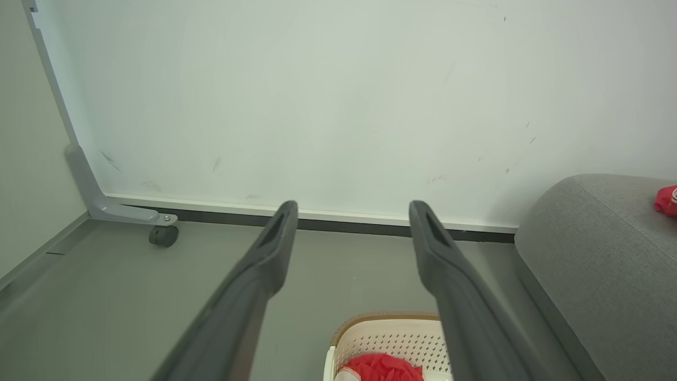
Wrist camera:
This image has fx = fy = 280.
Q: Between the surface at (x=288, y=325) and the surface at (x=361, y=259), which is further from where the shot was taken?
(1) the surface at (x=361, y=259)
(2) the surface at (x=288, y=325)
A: (1)
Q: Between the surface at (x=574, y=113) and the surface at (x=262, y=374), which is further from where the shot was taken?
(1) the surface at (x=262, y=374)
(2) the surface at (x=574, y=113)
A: (2)
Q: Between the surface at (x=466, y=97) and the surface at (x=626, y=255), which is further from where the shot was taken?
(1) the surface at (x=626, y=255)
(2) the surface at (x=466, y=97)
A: (2)
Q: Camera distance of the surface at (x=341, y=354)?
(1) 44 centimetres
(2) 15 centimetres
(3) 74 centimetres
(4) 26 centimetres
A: (1)
